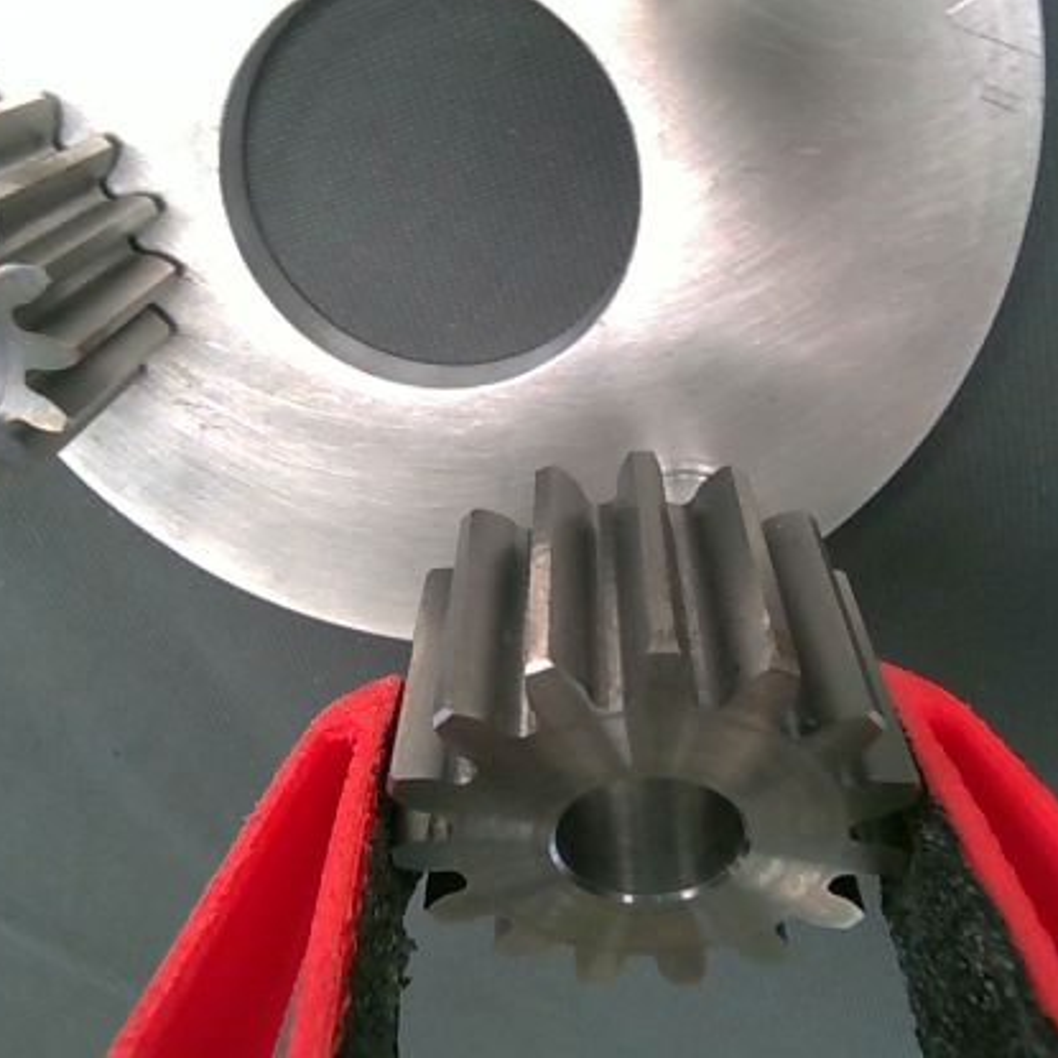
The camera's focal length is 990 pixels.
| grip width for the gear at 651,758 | 1.6 in |
